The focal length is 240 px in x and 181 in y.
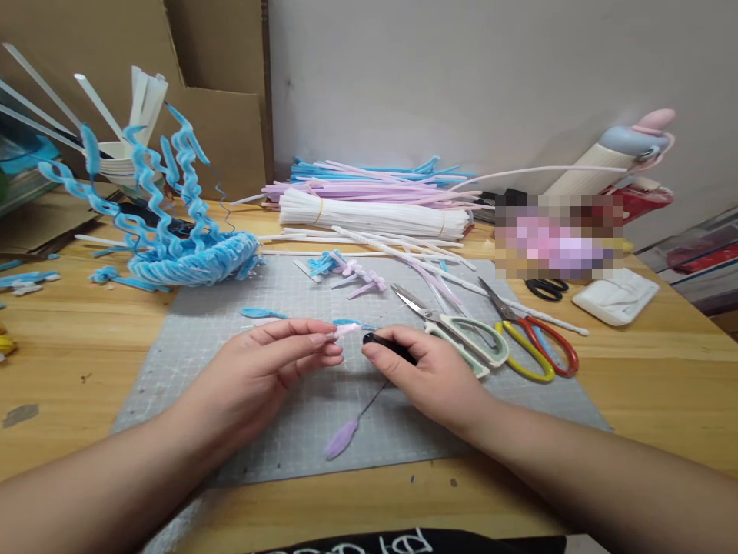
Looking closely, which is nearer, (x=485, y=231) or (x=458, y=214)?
(x=458, y=214)

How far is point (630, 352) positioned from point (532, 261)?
197 mm

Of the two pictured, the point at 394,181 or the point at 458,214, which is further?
the point at 394,181

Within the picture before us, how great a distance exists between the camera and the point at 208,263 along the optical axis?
0.224 meters

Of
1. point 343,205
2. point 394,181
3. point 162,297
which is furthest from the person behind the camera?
point 394,181

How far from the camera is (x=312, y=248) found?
365mm

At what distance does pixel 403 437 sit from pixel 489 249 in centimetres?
39.2

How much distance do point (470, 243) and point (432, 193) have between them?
0.136 meters

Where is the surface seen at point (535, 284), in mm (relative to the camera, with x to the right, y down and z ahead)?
(252, 14, 387)

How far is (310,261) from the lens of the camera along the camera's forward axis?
0.330 m

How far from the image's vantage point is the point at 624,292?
37.9cm

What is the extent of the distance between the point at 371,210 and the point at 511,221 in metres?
0.257

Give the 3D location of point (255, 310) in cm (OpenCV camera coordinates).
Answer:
(-13.1, 5.1, 27.2)

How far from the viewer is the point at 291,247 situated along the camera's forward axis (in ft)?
1.180

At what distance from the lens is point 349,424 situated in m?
0.213

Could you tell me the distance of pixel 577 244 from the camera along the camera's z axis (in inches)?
15.94

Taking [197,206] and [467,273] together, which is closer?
[197,206]

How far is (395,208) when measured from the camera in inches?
15.34

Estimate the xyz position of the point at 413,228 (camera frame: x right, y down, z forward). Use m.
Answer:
(0.069, -0.102, 0.392)

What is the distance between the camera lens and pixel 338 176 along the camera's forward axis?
42.9 centimetres

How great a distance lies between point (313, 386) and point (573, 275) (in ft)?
1.442

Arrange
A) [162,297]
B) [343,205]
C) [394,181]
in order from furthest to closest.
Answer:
[394,181] > [343,205] > [162,297]

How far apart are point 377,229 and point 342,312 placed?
186 millimetres
